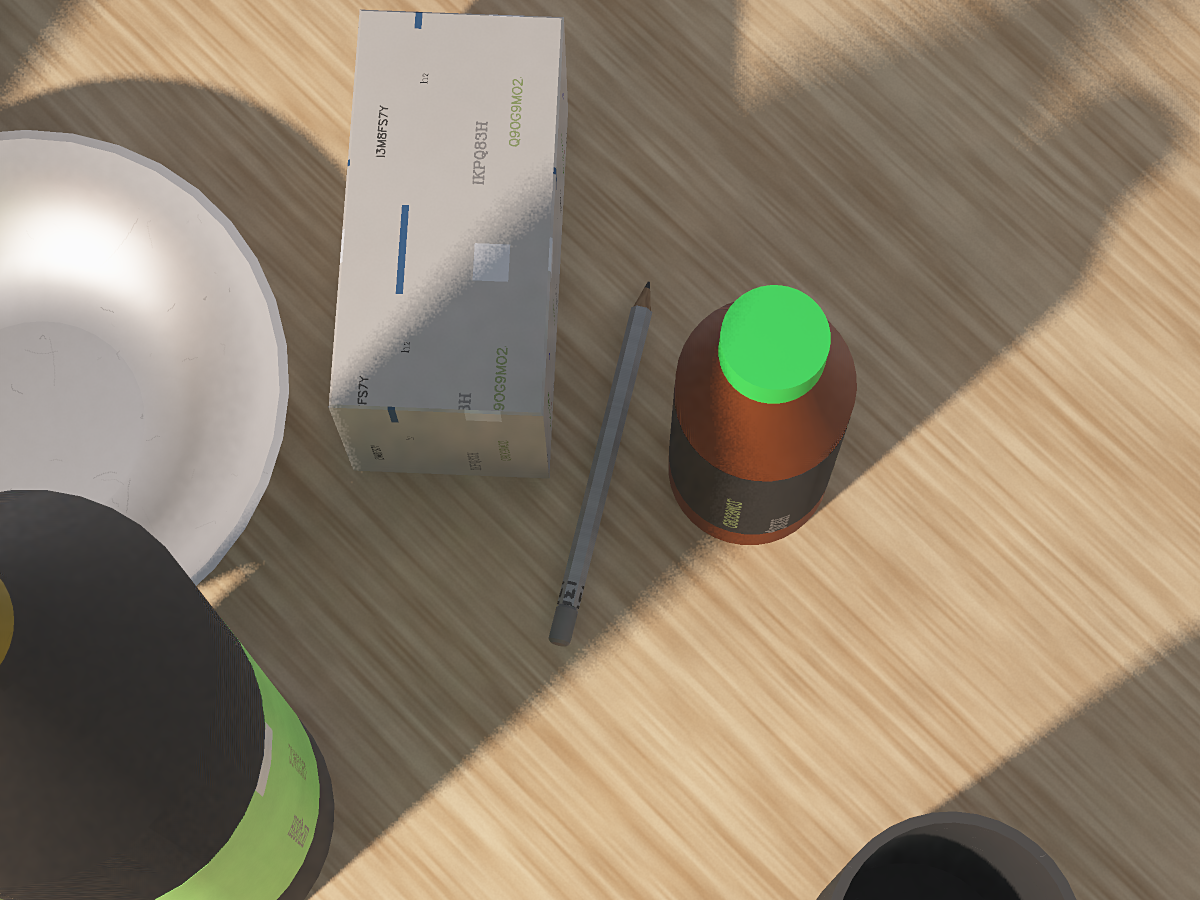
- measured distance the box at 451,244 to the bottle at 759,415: 118 mm
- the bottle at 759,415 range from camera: 662 mm
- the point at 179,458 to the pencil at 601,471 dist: 137 mm
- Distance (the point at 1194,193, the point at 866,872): 255 mm
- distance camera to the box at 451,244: 718 mm
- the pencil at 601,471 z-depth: 767 mm
